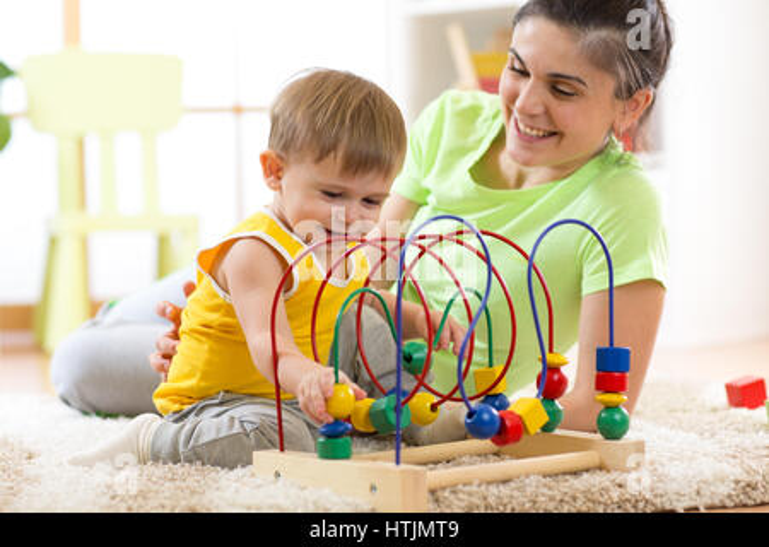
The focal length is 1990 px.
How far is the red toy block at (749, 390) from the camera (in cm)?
251.2
